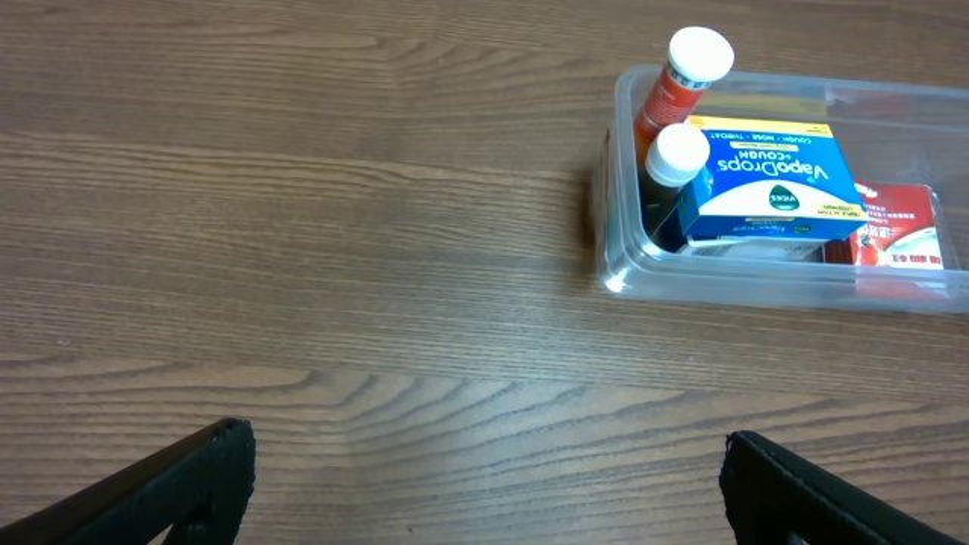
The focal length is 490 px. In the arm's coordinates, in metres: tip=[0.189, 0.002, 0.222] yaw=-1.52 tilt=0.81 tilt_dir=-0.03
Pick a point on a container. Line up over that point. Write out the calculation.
Container: pixel (900, 123)
Spot straight below the gripper: (450, 450)
Gap right in the picture ~ 0.300 m
Gap up in the picture ~ 0.215 m
Picture right, in the arm's axes = (cos(yaw), sin(yaw)) = (cos(-1.52), sin(-1.52)) = (0.051, -0.999)
Picture up, in the arm's axes = (-sin(yaw), cos(yaw)) = (0.999, 0.051)
Move = gap right * picture right + gap up * picture up = 0.300 * (0.051, -0.999) + 0.215 * (0.999, 0.051) = (0.230, -0.289) m
New position = tip + move = (0.189, 0.002) + (0.230, -0.289) = (0.419, -0.287) m
Distance to move = sqrt(0.230**2 + (-0.289)**2) = 0.369 m
Lined up to begin with (within 0.02 m)? 0.369 >= 0.02, so no
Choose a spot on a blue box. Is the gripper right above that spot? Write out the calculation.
Blue box: pixel (772, 189)
Spot straight below the gripper: (450, 450)
Gap right in the picture ~ 0.194 m
Gap up in the picture ~ 0.156 m
Picture right, in the arm's axes = (cos(yaw), sin(yaw)) = (cos(-1.52), sin(-1.52)) = (0.051, -0.999)
Picture up, in the arm's axes = (-sin(yaw), cos(yaw)) = (0.999, 0.051)
Move = gap right * picture right + gap up * picture up = 0.194 * (0.051, -0.999) + 0.156 * (0.999, 0.051) = (0.166, -0.186) m
New position = tip + move = (0.189, 0.002) + (0.166, -0.186) = (0.355, -0.184) m
Distance to move = sqrt(0.166**2 + (-0.186)**2) = 0.249 m
Lined up (within 0.02 m)? 0.249 >= 0.02, so no
